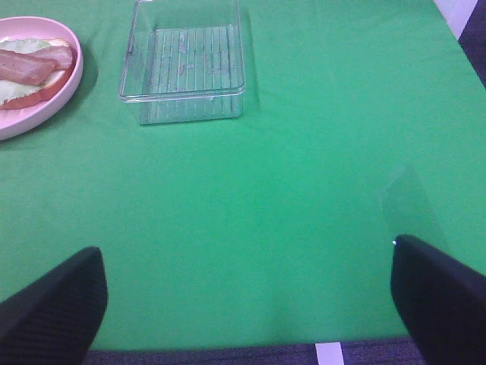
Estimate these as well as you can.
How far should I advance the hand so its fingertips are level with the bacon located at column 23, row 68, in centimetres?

Looking down the gripper's axis, the fingertips are behind the bacon located at column 23, row 68 by 37 centimetres.

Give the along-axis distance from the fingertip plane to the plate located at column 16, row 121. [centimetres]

The fingertips would draw level with the plate located at column 16, row 121 after a forward move of 30 centimetres.

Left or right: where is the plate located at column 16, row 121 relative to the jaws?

The lateral correction needed for the plate located at column 16, row 121 is to the left.

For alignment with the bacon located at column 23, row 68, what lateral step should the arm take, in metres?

The left/right gap between the gripper fingers and the bacon located at column 23, row 68 measures 0.25 metres to the left.

